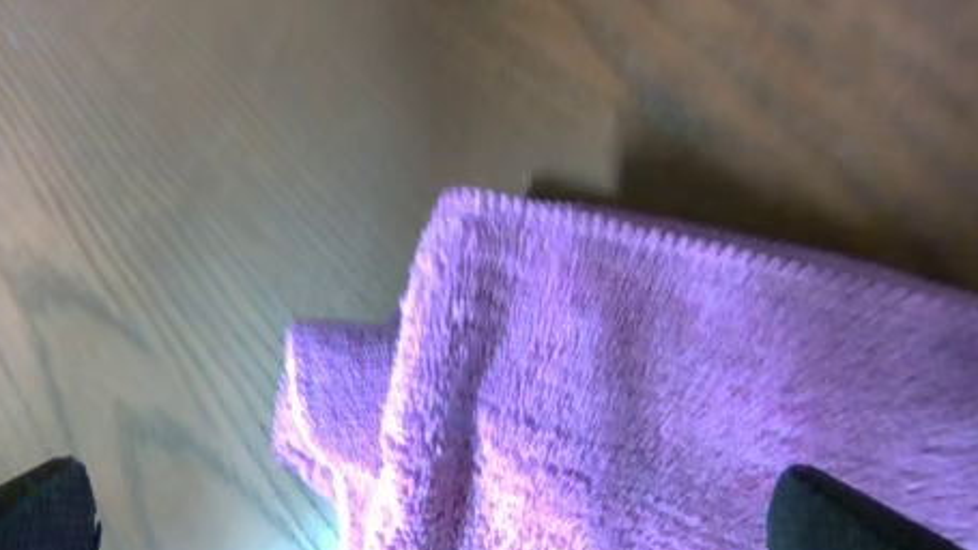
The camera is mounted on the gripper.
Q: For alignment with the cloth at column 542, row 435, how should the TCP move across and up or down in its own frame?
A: Right: 2.6 cm, then down: 2.6 cm
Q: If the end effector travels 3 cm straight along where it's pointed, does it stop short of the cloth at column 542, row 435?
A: Yep
